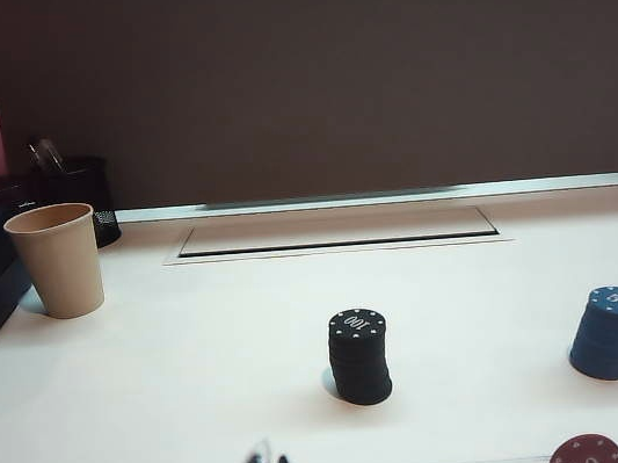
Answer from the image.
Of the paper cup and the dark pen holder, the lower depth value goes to the paper cup.
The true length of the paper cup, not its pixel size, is 4.2 in.
